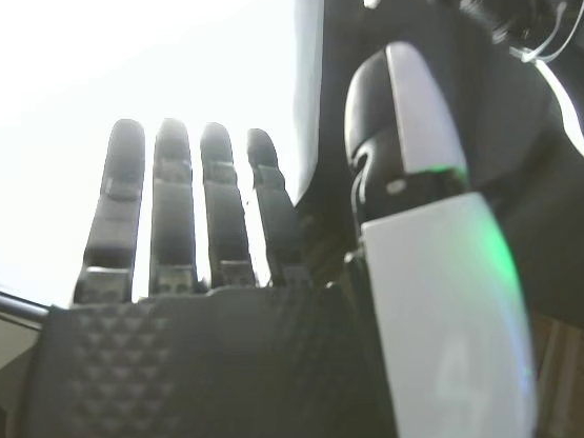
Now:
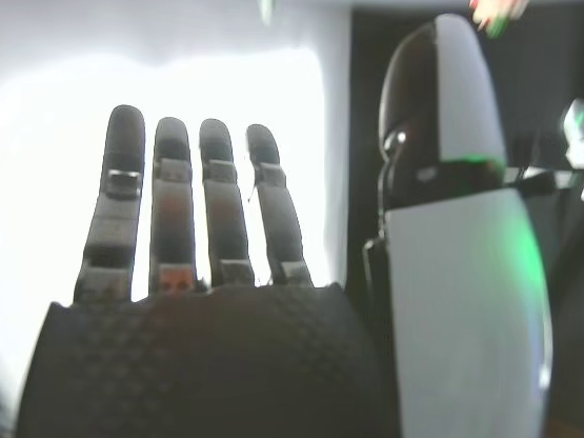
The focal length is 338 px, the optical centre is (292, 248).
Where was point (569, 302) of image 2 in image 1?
[541, 186]
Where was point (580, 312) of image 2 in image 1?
[549, 196]
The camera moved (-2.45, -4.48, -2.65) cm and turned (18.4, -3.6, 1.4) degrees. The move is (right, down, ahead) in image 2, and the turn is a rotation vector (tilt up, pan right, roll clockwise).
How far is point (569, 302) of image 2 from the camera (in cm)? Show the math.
In image 1: (541, 186)
Lens distortion: too large to triangulate
Depth by eye: about 73.3 cm
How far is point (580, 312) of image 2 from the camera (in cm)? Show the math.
In image 1: (549, 196)
Lens distortion: too large to triangulate
Depth by eye: about 73.0 cm
